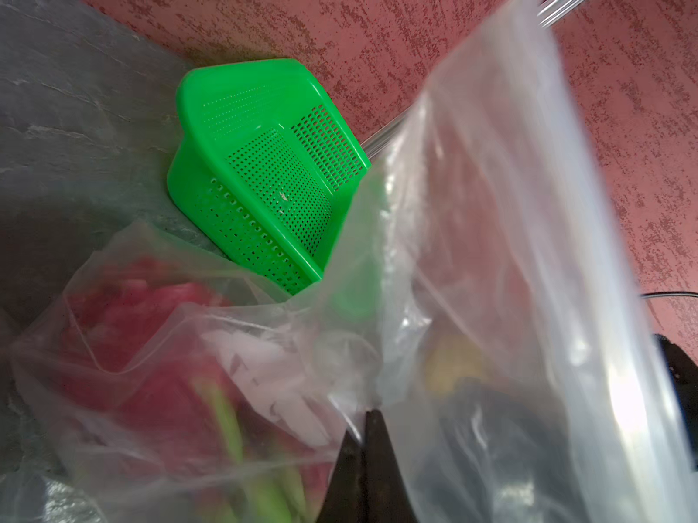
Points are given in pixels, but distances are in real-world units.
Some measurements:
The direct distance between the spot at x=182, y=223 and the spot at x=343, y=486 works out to 29 centimetres.
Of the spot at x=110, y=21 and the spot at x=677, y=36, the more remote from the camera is the spot at x=677, y=36.
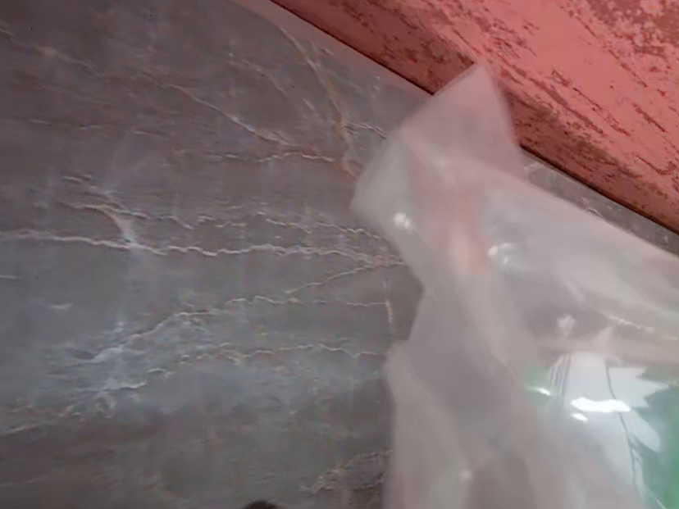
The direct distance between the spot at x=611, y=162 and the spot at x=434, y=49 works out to 15 centimetres.
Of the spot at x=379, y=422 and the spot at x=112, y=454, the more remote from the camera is the spot at x=379, y=422.
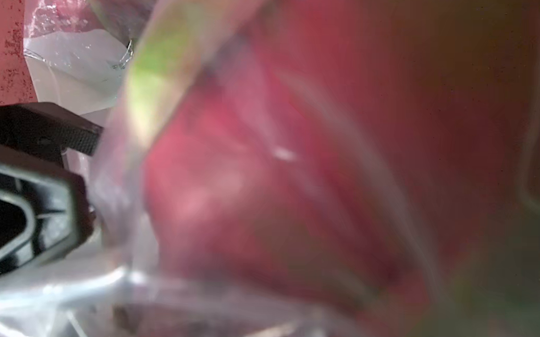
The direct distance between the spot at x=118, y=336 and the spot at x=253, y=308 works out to 3 centimetres.
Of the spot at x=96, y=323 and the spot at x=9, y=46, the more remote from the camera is the spot at x=9, y=46.
